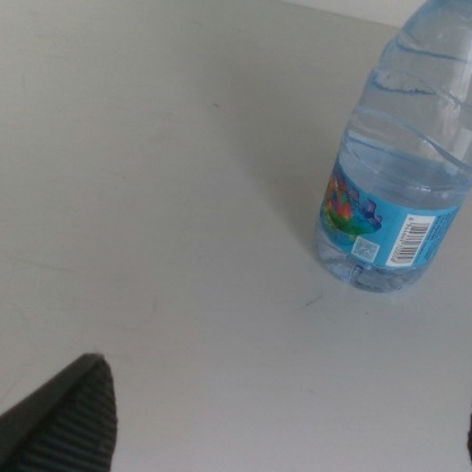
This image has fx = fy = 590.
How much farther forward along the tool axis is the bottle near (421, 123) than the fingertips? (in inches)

About 6.0 in along the axis.

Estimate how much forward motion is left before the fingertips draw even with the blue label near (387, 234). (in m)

0.157 m from the fingertips.

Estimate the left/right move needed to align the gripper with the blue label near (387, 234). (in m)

Looks like 0.049 m to the right.

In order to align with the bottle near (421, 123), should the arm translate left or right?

Right for the bottle near (421, 123).

